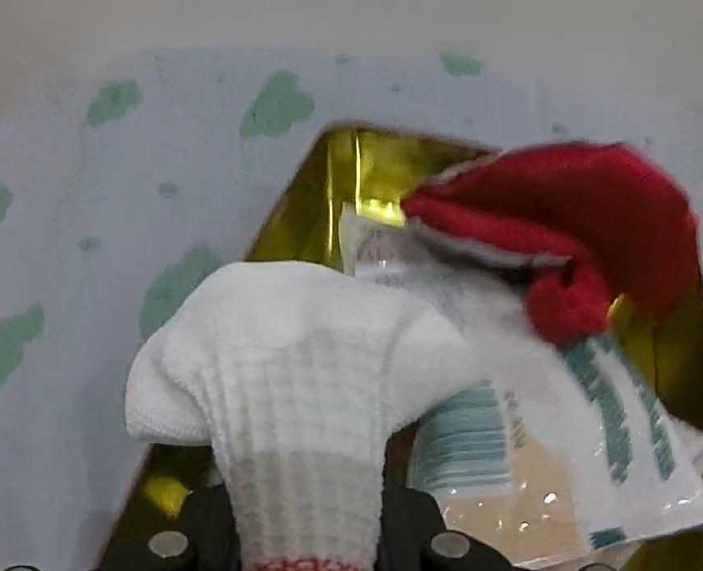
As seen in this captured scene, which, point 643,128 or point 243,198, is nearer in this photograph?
point 243,198

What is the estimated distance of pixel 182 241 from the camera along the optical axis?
242 millimetres

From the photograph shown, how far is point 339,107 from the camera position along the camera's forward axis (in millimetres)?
308

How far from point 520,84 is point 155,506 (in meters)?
0.344

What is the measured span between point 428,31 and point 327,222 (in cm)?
21.4

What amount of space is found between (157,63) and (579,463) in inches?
15.47

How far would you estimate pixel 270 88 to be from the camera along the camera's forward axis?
0.323 m

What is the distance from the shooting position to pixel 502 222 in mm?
163

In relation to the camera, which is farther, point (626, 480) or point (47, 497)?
point (47, 497)

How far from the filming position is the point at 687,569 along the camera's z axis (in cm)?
11.4

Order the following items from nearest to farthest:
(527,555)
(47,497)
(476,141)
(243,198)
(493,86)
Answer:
(527,555)
(47,497)
(243,198)
(476,141)
(493,86)

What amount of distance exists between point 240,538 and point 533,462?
7.3 cm

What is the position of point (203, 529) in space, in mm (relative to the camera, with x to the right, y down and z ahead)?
(-27, 45, 81)

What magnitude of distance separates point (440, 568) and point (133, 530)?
0.296ft

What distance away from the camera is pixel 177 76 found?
33.9cm

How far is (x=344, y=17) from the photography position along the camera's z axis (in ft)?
1.136

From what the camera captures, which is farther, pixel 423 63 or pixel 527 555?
pixel 423 63

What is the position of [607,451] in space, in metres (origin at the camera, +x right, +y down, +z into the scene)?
(0.069, 0.043, 0.116)

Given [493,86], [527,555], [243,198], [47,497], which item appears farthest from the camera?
[493,86]

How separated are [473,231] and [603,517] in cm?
9.7

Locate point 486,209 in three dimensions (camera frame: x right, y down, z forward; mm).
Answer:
(48, -27, 171)

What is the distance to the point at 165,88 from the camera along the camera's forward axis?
33.0 cm

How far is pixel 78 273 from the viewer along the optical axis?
22.8 cm
